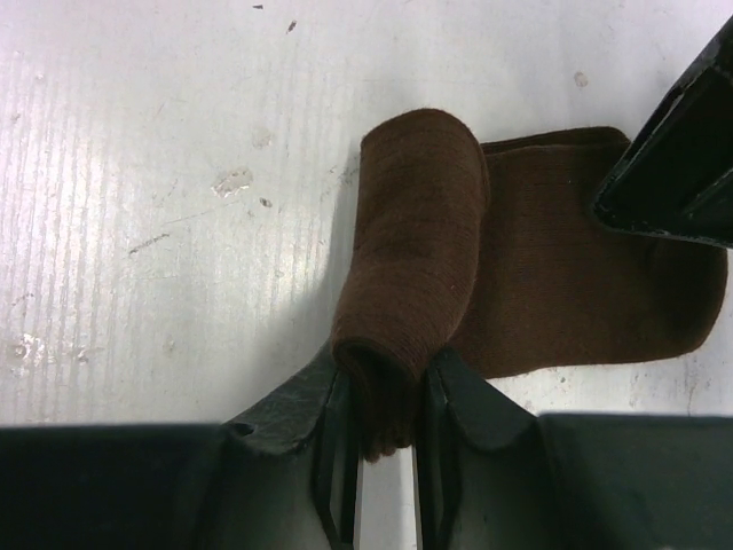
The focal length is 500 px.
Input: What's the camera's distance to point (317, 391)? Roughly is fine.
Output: 0.09 m.
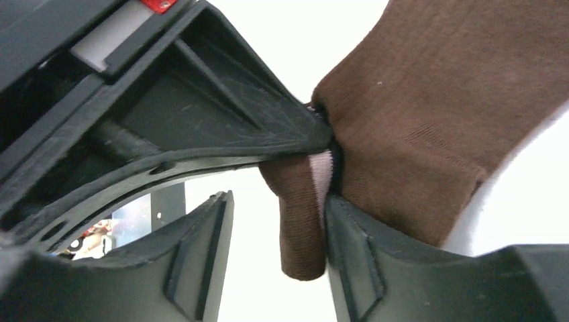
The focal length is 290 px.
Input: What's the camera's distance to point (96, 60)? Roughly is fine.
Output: 0.08 m.
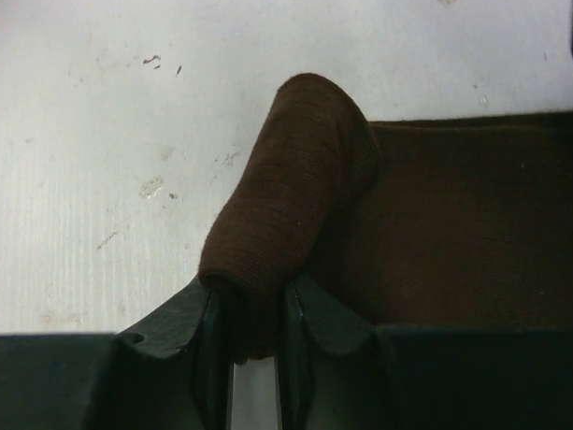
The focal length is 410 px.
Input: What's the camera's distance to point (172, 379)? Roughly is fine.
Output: 0.05 m.
